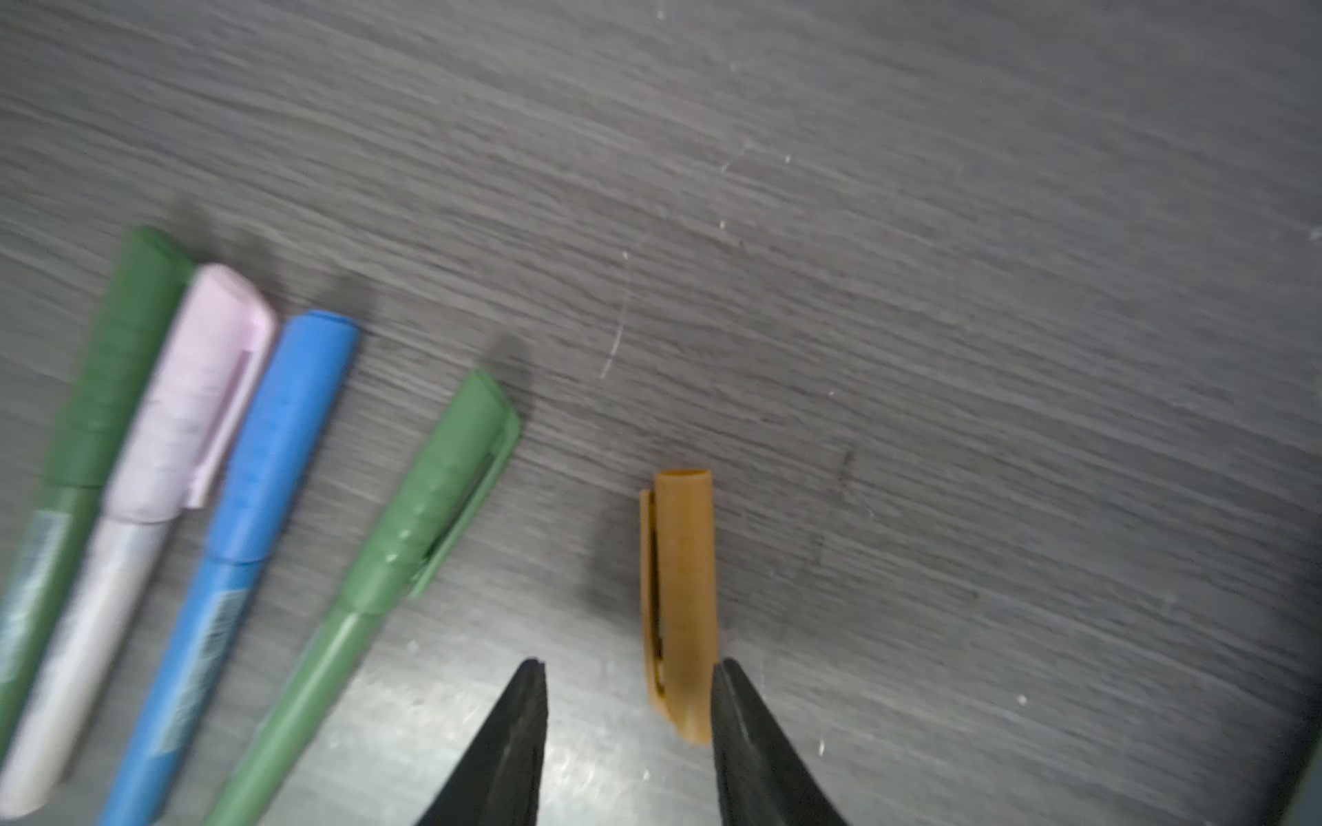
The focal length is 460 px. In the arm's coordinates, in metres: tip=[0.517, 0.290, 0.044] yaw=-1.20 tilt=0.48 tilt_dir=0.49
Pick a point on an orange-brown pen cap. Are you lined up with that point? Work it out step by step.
Orange-brown pen cap: at (684, 586)
Where the gripper would land: (631, 635)
Gap right in the picture ≈ 0.012 m
Gap up in the picture ≈ 0.015 m
Picture right, in the arm's axes = (cos(yaw), sin(yaw)) = (cos(-1.20), sin(-1.20)) = (0.362, -0.932)
Picture up, in the arm's axes = (-sin(yaw), cos(yaw)) = (0.932, 0.362)
Move = gap right * picture right + gap up * picture up = 0.012 * (0.362, -0.932) + 0.015 * (0.932, 0.362) = (0.018, -0.006) m
New position = tip + move = (0.517, 0.290) + (0.018, -0.006) = (0.535, 0.284) m
Distance to move = sqrt(0.018^2 + (-0.006)^2) = 0.019 m
Lined up (within 0.02 m)? 0.019 < 0.02, so yes
